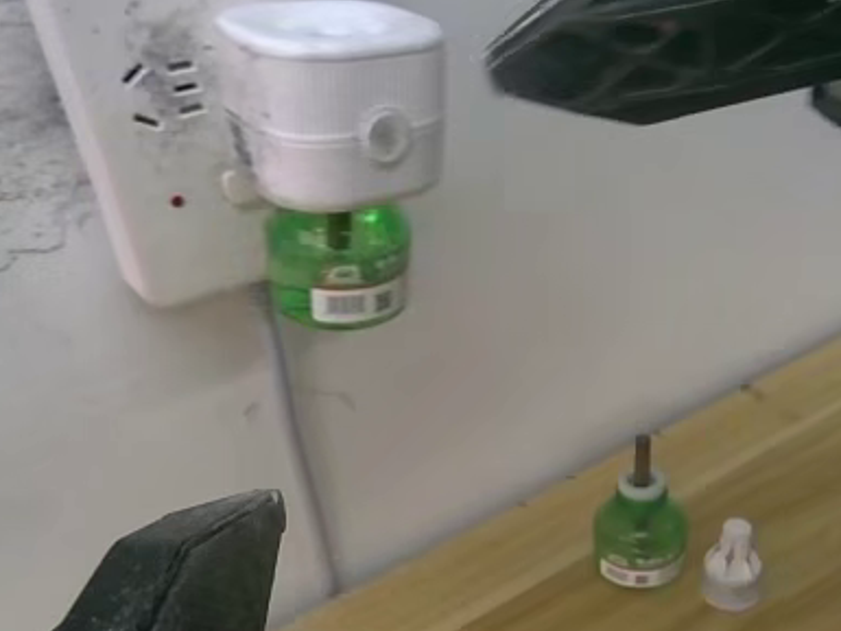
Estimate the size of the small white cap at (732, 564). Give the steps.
Real size ≈ 4.2 cm
Edge pixels: (732, 520), (732, 612)
Size in pixels = 612 − 520 = 92 px
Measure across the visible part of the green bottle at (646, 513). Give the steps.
Real size ≈ 4.0 cm
Edge pixels: (599, 513), (682, 513)
Size in pixels = 682 − 599 = 83 px
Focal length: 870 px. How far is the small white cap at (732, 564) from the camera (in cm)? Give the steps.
Depth = focal length × real size ÷ size in pixels = 870 × 4.2 ÷ 92 = 39.7 cm
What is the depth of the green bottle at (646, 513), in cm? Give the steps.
Depth = focal length × real size ÷ size in pixels = 870 × 4.0 ÷ 83 = 41.9 cm
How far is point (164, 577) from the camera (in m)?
0.072
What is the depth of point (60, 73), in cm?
24.2
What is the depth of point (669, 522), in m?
0.413
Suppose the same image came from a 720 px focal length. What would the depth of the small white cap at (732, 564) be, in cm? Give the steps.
Depth = focal length × real size ÷ size in pixels = 720 × 4.2 ÷ 92 = 32.9 cm
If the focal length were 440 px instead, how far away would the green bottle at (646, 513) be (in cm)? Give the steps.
Depth = focal length × real size ÷ size in pixels = 440 × 4.0 ÷ 83 = 21.2 cm
